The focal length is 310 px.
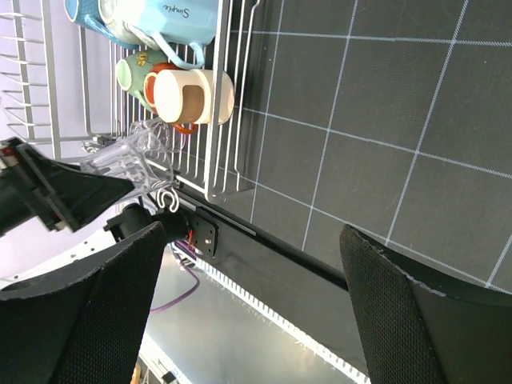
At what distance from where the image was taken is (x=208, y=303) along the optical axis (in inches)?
25.26

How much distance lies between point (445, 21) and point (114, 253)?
349mm

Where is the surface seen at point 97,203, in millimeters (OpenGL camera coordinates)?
(-179, -12, -350)

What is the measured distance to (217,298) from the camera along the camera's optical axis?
621 mm

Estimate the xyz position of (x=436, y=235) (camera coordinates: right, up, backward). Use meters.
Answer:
(0.194, -0.047, -0.336)

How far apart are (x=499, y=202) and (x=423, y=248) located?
0.088 m

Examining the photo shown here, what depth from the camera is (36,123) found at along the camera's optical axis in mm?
631

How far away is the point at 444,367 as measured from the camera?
70mm

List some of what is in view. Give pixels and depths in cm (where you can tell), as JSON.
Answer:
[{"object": "cream cup", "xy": [192, 96], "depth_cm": 38.2}, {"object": "dish rack", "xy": [218, 160]}, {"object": "clear glass", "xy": [135, 152]}, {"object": "light-blue mug", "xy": [188, 18], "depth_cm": 39.1}]

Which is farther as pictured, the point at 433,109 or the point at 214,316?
the point at 214,316

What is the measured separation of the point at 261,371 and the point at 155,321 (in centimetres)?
38.2

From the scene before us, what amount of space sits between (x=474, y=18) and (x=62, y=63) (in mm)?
721

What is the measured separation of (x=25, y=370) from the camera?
0.064 m

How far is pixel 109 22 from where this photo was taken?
45.3 cm

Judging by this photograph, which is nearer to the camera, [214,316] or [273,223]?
[273,223]

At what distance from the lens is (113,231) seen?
1.727ft

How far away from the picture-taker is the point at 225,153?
1.739 ft

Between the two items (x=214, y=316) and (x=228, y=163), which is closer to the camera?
(x=228, y=163)
